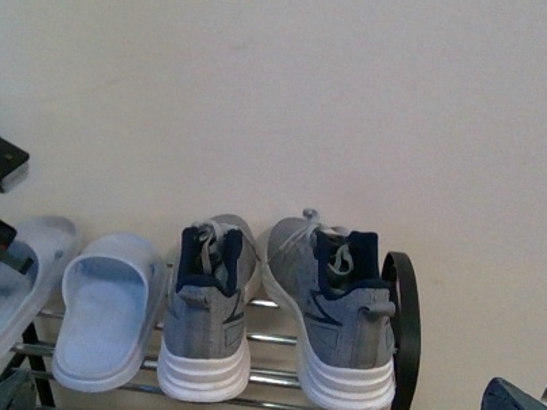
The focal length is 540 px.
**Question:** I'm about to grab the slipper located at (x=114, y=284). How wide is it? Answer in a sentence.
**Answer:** The slipper located at (x=114, y=284) measures 0.089m across.

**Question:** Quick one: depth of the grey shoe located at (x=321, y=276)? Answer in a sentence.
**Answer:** The camera depth at the grey shoe located at (x=321, y=276) is 0.443m.

